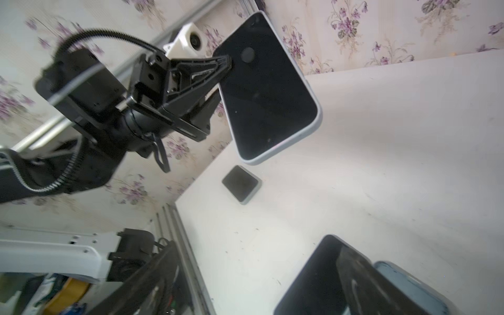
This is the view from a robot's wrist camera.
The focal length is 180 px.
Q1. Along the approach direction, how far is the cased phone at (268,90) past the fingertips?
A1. 9.9 cm

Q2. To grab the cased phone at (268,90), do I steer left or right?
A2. right

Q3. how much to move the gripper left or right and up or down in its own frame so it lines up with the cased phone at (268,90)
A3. 1.4 cm to the right, 6.6 cm up

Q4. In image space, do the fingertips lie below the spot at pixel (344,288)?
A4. no

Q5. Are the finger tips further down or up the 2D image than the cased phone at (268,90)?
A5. down

